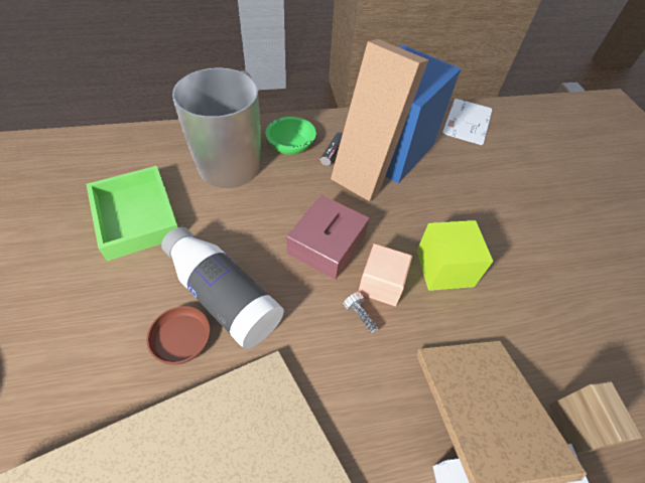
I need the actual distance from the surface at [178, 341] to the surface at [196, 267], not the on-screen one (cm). 6.6
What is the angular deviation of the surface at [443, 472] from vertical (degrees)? 1
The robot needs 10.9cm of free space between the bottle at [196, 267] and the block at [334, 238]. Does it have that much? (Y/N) N
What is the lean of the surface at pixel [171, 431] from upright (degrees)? 76
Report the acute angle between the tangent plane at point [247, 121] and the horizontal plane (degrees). 89
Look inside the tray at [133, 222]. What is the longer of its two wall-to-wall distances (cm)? 8.2
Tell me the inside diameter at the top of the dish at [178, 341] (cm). 4.9
